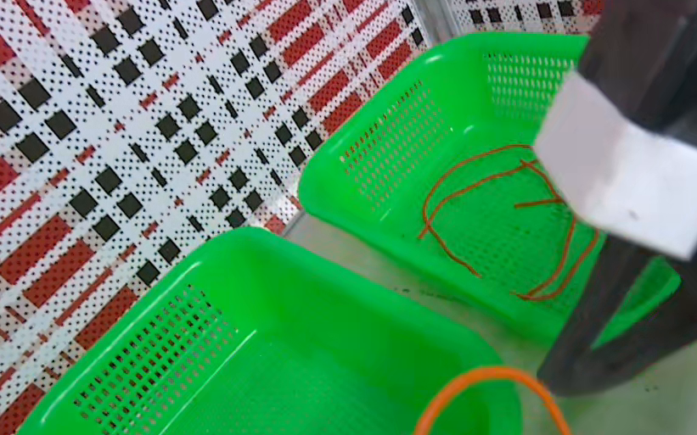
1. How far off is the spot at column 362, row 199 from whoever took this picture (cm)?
~60.1 centimetres
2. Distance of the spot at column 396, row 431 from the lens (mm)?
~439 millimetres
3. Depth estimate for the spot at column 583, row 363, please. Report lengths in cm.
~20.4 centimetres
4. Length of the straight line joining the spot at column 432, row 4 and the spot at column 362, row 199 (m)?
~0.354 metres
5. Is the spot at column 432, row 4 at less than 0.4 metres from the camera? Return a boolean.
False
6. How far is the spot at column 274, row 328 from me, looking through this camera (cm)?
~57.3 centimetres
